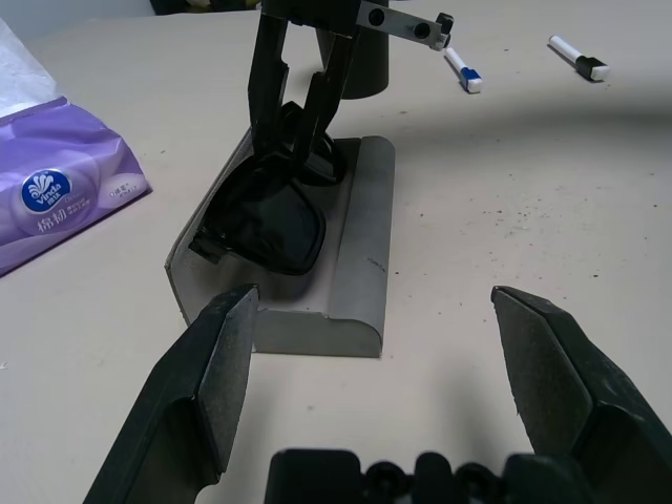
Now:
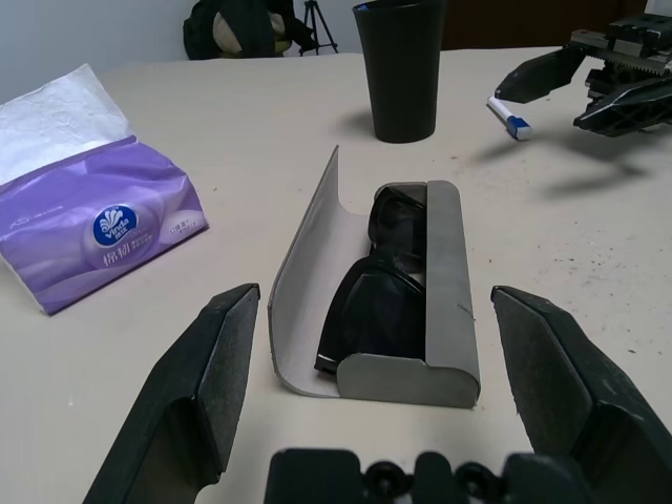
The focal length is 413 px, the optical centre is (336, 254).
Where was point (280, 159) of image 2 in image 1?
[231, 118]
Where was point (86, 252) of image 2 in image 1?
[18, 219]
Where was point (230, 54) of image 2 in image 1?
[198, 8]
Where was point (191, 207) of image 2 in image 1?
[130, 170]
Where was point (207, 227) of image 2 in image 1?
[150, 190]
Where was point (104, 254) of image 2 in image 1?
[38, 220]
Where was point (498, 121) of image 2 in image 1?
[452, 73]
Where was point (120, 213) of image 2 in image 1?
[50, 178]
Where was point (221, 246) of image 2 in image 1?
[162, 209]
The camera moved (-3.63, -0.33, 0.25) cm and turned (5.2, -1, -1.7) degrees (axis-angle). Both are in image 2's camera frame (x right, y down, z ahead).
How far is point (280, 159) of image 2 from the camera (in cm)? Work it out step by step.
Match in image 1: (231, 118)
Lens distortion: small
Without the rotation = (231, 118) rotated by (-5.2, 1, 1.7) degrees = (245, 156)
Parallax in x = 245 - 280 = -35 px
Pixels from centre = 245 - 336 = -91 px
Depth = (focal length · move right - pixels from centre · move ahead) / parallax = (413 · (-3.63) - (-91) · 0.25) / (-35) = (-1499.19 - (-22.75)) / (-35) = -1476.44 / (-35) = 42.2 cm
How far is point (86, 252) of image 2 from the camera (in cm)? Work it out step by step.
Match in image 1: (18, 219)
Lens distortion: small
Without the rotation = (18, 219) rotated by (-5.2, 1, 1.7) degrees = (31, 248)
Parallax in x = 31 - 86 = -55 px
Pixels from centre = 31 - 336 = -305 px
Depth = (focal length · move right - pixels from centre · move ahead) / parallax = (413 · (-3.63) - (-305) · 0.25) / (-55) = (-1499.19 - (-76.25)) / (-55) = -1422.94 / (-55) = 25.9 cm
